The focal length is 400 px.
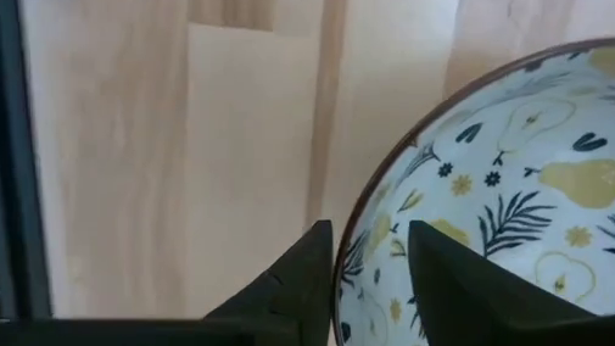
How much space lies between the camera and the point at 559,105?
0.103 m

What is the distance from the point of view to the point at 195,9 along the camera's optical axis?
12.7 centimetres

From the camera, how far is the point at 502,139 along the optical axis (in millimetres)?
110

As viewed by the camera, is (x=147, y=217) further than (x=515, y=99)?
Yes

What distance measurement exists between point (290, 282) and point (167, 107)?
0.089m

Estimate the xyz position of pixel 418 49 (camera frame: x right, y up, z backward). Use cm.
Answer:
(3.6, 4.0, -12.6)

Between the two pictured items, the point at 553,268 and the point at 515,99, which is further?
the point at 553,268

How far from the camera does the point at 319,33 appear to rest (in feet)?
0.414

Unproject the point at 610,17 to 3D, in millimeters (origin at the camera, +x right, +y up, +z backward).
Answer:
(97, 50, -119)

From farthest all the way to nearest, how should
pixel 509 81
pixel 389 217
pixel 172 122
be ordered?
pixel 172 122 → pixel 389 217 → pixel 509 81

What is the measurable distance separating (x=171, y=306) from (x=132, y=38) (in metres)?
0.100

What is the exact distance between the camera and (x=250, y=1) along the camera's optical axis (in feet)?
0.410

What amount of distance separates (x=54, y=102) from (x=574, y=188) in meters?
0.172

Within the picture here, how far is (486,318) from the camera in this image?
61 millimetres

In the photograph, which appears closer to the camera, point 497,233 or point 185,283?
point 497,233

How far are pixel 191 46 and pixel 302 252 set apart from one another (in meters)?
0.082

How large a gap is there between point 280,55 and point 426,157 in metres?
0.058

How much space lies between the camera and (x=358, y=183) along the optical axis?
140mm

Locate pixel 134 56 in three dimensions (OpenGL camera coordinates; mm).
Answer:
(-56, 38, -132)

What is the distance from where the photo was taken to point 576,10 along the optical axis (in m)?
0.119

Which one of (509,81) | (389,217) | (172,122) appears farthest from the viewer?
(172,122)

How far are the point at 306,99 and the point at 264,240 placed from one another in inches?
2.13

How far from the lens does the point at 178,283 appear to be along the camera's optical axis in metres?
0.155
